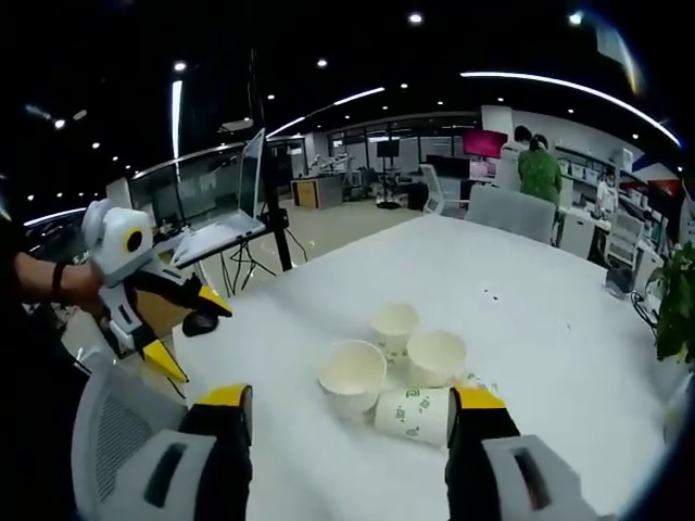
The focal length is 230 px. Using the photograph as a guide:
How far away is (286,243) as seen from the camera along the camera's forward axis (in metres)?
0.725

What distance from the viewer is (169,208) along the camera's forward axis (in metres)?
4.045

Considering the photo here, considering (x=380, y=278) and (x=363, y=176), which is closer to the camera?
(x=380, y=278)

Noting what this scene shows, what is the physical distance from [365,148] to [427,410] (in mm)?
5982

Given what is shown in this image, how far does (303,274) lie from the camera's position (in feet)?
2.056

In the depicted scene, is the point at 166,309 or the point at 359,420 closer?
the point at 359,420

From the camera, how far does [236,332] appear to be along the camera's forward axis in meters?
0.423

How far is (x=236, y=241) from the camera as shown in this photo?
1.605 feet

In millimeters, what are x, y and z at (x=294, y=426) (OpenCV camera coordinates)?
(-71, 193, 249)

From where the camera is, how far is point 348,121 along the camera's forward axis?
4953 mm

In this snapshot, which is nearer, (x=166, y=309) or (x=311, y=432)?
(x=311, y=432)

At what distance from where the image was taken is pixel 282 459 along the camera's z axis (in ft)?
0.669

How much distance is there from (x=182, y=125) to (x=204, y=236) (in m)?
4.836

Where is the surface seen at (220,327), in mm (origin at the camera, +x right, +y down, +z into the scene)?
(-284, 106, 441)

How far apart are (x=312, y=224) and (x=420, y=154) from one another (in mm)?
3279

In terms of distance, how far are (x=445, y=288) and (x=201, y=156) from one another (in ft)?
19.086

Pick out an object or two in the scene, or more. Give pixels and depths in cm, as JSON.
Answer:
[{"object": "tipped cup", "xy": [413, 417], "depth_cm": 20.0}]

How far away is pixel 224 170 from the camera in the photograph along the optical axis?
14.483 feet
